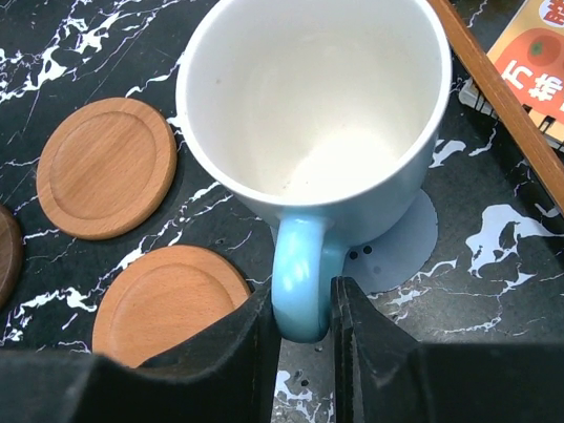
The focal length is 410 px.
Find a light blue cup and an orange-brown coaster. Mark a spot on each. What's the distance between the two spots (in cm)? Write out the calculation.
Light blue cup: at (312, 88), depth ≈ 16.0 cm
Orange-brown coaster: at (107, 165), depth ≈ 24.4 cm
Difference across the image ≈ 12.6 cm
Depth difference = 24.4 - 16.0 = 8.4 cm
Distance = sqrt(difference across the image^2 + depth difference^2) = sqrt(12.6^2 + 8.4^2) = 15.1 cm
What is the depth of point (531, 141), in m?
0.181
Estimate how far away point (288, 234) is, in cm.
11.9
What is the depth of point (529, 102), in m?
0.205
